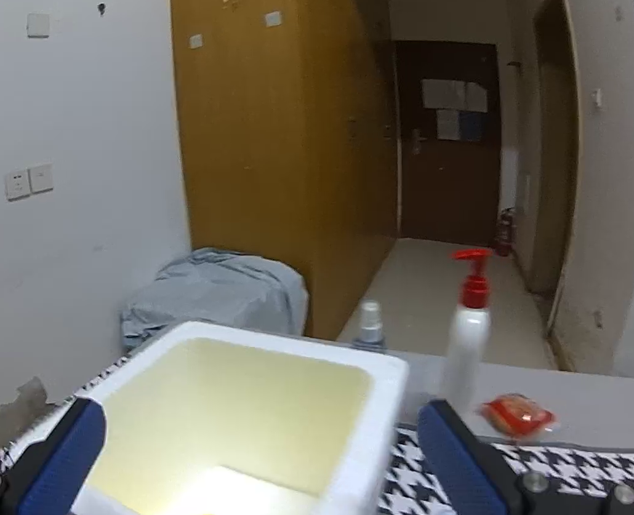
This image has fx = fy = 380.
(1) Distance to the spot at (400, 338) exceeds distance to the spot at (160, 197) by how much in m? A rough figure will do.
Solution: 0.6 m
(2) Distance to the spot at (498, 327) exceeds distance to the spot at (277, 220) by how much in m? A rough figure will do.
Solution: 0.6 m
(3) Distance to the spot at (286, 333) exceeds distance to the spot at (481, 482) by how much in m? A rough figure will do.
Solution: 1.4 m
(4) What's the straight distance from the spot at (400, 338) over to the spot at (481, 482) in m? A rough figure will do.
Solution: 2.0 m
(5) please estimate depth for the spot at (446, 213)
Use m. A rough figure will do.
Solution: 3.7 m
